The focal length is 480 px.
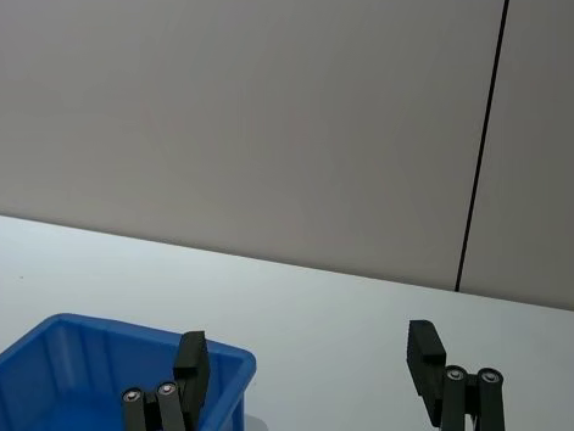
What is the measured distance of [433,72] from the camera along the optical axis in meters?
0.49

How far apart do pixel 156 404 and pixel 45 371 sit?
0.29 meters

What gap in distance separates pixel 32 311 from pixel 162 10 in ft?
1.22

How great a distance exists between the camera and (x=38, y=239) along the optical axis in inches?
26.31

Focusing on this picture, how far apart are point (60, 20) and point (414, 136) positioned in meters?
0.46

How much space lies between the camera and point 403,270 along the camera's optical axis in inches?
23.16

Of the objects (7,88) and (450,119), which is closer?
(450,119)

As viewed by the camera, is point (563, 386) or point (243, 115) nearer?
point (563, 386)

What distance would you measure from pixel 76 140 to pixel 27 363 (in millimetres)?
385

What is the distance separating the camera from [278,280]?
588 millimetres

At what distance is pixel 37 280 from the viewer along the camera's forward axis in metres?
0.57

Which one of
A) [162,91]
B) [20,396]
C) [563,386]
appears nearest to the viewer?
[20,396]

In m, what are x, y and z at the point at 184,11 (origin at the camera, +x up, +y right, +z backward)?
(0.236, -0.118, -0.556)

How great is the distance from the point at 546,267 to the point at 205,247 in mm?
426

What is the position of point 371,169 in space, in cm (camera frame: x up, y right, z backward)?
(5.3, 9.8, -55.5)

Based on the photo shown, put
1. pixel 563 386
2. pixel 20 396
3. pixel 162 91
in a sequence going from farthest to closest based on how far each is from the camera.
1. pixel 162 91
2. pixel 563 386
3. pixel 20 396

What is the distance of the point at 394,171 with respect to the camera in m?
0.55

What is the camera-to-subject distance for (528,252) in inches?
20.96

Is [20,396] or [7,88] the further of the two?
[7,88]

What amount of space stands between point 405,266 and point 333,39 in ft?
0.91

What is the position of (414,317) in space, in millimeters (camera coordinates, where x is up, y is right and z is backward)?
(-111, 140, -521)

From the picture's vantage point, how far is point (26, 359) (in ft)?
1.18

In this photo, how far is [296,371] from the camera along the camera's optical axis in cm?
43.8
